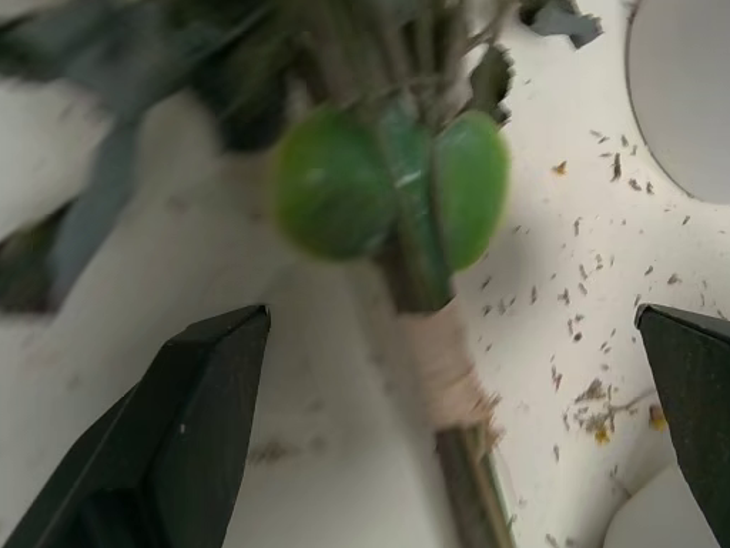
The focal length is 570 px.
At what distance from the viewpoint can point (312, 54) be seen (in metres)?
0.086

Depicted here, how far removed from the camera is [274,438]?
11.4cm

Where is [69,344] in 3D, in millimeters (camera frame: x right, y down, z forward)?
(-51, 12, 100)

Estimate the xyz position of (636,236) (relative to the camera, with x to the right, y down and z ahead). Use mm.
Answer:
(83, -12, 167)

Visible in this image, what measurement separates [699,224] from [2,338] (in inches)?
7.59

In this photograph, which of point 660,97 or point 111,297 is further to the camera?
point 660,97

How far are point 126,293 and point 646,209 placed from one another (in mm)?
148

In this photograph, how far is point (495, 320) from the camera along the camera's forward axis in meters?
0.140

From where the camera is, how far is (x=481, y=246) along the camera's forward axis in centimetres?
10.5

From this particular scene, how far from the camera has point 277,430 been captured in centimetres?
11.4

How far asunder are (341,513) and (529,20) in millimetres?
131

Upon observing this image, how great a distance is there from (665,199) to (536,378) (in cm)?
7.7

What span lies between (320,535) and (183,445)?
0.059m

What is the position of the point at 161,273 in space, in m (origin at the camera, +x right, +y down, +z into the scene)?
(-0.038, 0.000, 0.107)

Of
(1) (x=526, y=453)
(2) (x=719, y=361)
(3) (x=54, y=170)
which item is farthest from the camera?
(1) (x=526, y=453)

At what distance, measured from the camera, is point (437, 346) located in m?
0.104

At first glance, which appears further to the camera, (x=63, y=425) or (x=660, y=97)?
(x=660, y=97)

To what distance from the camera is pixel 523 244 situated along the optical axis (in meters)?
0.147

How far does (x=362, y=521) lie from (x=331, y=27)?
9.7 cm

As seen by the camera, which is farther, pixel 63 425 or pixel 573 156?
pixel 573 156

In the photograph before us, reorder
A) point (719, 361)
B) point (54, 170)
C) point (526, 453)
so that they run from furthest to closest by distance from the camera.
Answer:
point (526, 453), point (54, 170), point (719, 361)

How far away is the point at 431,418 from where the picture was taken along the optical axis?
0.108 metres

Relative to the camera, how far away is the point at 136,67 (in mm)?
84
